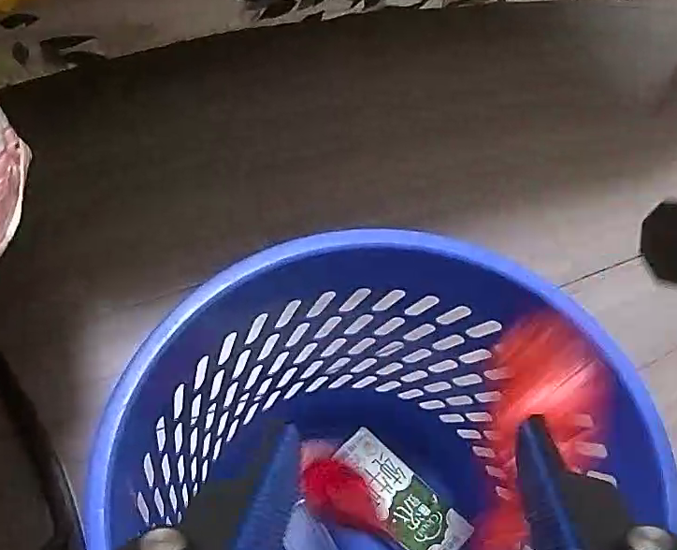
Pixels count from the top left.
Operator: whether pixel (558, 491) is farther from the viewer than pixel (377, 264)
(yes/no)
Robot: No.
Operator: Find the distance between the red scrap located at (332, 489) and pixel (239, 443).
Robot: 7 centimetres.
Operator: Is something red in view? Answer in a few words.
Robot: Yes, there is.
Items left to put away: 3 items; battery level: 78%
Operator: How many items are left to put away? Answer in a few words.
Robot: 3 items
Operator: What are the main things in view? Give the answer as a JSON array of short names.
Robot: ["blue basket", "green and white package", "red items", "gripper fingers", "floor"]
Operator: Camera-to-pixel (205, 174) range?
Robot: 57 centimetres.
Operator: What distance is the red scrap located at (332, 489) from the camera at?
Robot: 38 centimetres.
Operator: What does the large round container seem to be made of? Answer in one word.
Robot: Plastic
